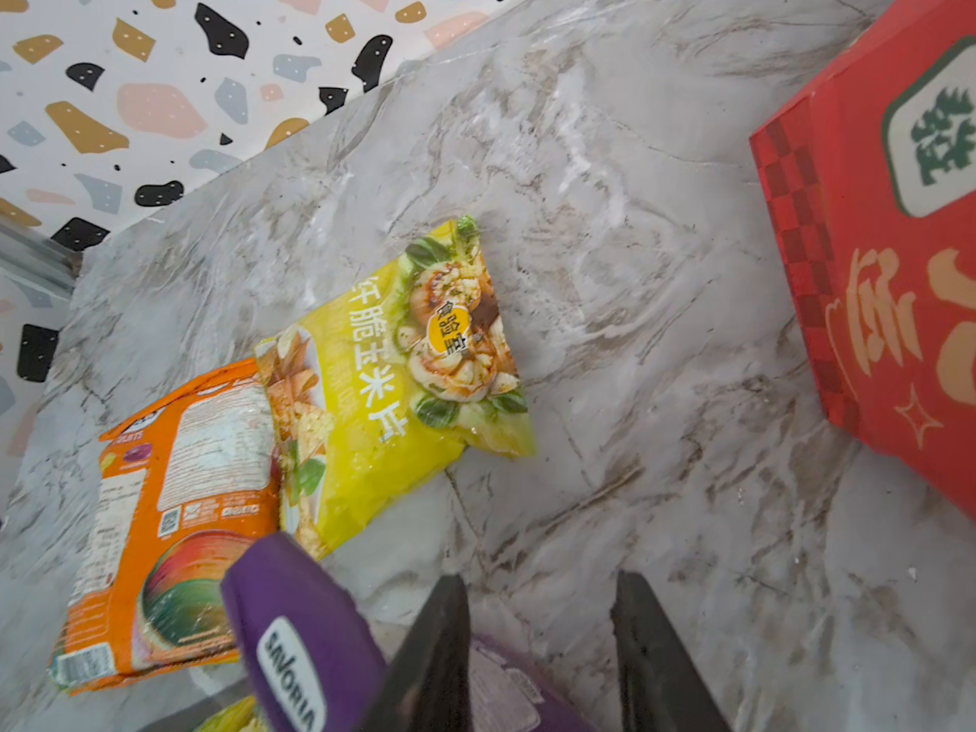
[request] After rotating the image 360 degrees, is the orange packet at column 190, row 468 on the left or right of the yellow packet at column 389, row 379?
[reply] Left
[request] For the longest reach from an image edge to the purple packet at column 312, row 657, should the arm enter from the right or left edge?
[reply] Right
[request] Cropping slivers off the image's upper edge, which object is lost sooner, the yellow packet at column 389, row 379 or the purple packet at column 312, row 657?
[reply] The yellow packet
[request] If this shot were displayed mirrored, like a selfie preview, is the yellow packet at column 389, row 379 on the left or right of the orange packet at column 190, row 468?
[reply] Left
